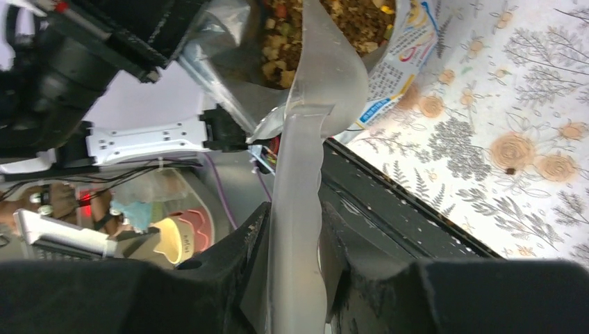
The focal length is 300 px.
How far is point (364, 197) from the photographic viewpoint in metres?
0.48

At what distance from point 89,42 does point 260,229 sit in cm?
21.5

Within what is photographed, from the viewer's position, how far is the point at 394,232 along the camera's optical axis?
0.45m

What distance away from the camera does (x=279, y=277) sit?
12.2 cm

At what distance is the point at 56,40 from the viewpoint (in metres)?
0.23

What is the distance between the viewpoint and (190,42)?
256 mm

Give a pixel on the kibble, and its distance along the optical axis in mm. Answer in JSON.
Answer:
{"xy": [355, 28], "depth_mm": 322}

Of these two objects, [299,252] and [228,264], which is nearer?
[228,264]

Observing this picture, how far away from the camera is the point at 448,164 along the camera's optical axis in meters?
0.38

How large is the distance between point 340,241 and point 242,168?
25.99 inches

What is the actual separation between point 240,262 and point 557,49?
374 millimetres

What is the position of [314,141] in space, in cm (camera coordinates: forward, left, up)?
(14.9, -0.8, 1.4)

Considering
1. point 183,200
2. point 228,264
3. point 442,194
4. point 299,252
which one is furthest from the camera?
point 183,200

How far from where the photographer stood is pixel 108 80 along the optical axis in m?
0.26

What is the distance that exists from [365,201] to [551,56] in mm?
285

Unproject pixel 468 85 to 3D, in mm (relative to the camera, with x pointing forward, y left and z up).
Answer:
(354, -203, 100)

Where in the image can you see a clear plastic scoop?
(305, 139)

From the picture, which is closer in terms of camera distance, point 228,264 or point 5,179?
point 228,264

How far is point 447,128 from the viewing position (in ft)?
1.24
